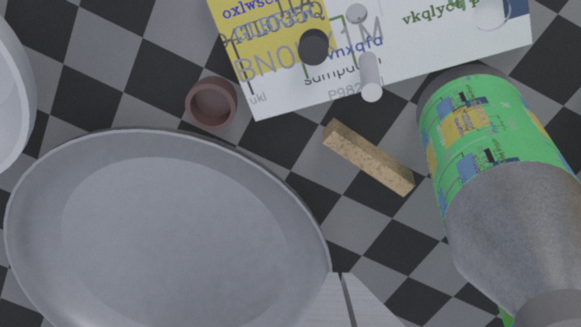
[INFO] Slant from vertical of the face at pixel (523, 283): 25°
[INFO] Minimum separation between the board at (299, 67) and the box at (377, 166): 16 mm
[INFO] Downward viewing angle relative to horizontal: 58°
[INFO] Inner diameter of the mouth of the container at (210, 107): 25 mm
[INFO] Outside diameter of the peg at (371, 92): 10 mm
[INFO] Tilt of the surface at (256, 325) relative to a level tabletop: 16°
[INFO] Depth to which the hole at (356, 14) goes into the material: 8 mm
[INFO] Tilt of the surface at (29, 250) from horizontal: 31°
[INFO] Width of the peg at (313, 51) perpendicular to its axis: 17 mm
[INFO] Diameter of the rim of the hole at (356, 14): 12 mm
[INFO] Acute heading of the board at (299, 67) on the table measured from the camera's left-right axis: 19°
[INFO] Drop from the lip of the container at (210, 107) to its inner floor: 12 mm
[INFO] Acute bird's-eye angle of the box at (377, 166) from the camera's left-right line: 35°
